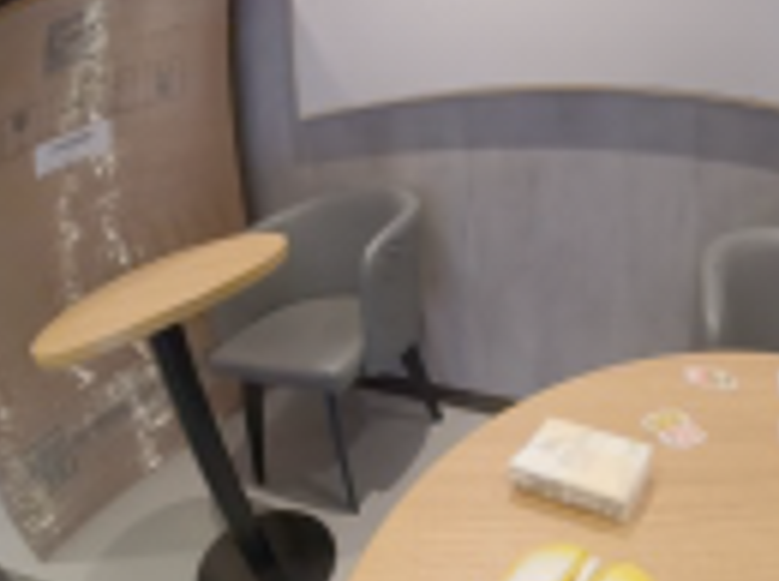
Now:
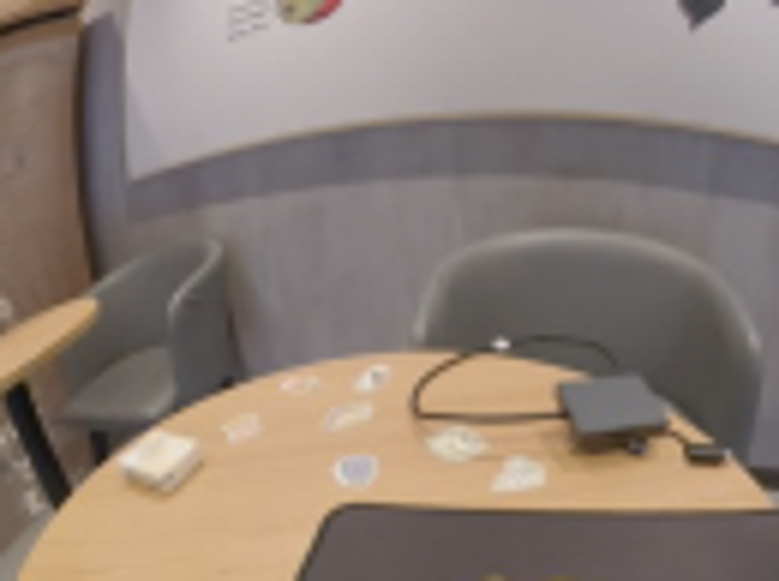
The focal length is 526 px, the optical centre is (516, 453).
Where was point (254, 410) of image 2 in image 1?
[676, 405]
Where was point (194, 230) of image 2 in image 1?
[380, 178]
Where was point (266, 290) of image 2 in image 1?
[463, 252]
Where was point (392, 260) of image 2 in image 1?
[615, 236]
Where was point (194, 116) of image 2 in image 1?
[386, 57]
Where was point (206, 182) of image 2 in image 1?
[398, 129]
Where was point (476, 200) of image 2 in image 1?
[713, 186]
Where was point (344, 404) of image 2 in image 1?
out of view
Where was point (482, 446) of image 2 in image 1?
out of view
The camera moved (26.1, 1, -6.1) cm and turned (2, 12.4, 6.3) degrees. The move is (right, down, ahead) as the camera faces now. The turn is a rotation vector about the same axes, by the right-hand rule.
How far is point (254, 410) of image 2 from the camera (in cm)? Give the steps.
In image 1: (676, 405)
Lens distortion: too large to triangulate
Depth ≈ 42.9 cm
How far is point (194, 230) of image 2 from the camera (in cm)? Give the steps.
In image 1: (380, 178)
Lens distortion: too large to triangulate
Depth ≈ 137.0 cm
